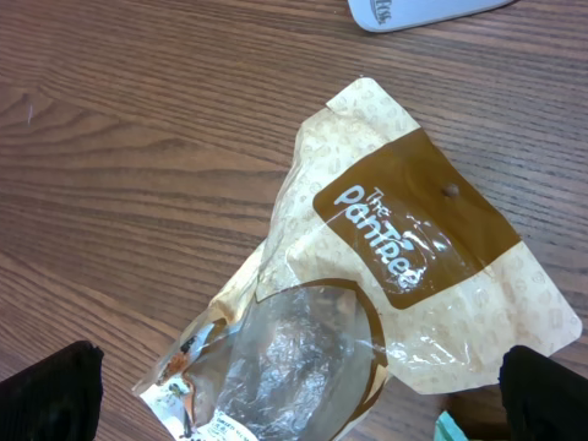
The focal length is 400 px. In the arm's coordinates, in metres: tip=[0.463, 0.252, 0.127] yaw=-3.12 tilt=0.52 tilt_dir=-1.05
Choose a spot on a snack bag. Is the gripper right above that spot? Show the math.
Snack bag: pixel (392, 286)
Going straight down, the gripper lands at: (362, 302)
Offset right in the image ~ 0.012 m
Offset up in the image ~ 0.008 m
Image right, in the arm's axes = (cos(yaw), sin(yaw)) = (cos(-3.12), sin(-3.12)) = (-1.000, -0.022)
Image up, in the arm's axes = (-sin(yaw), cos(yaw)) = (0.022, -1.000)
Move = offset right * image right + offset up * image up = 0.012 * (-1.000, -0.022) + 0.008 * (0.022, -1.000) = (-0.012, -0.008) m
Goal = tip + move = (0.463, 0.252) + (-0.012, -0.008) = (0.451, 0.244) m
Length of the move = sqrt((-0.012)**2 + (-0.008)**2) = 0.014 m
Lined up (within 0.02 m)? 0.014 < 0.02, so yes
